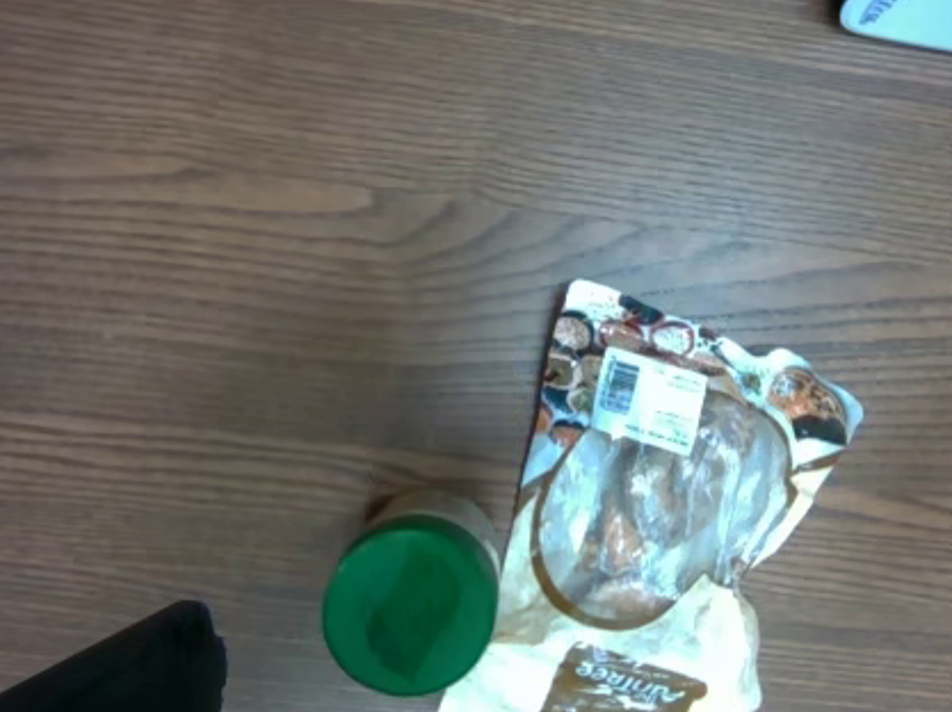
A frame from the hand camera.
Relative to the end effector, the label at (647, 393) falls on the right.
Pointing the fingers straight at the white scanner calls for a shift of 165 mm to the right and 78 mm up.
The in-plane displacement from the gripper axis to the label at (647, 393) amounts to 27 mm to the right and 81 mm down.
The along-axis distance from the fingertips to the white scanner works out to 316 mm.
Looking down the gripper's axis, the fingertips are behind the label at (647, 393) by 233 mm.
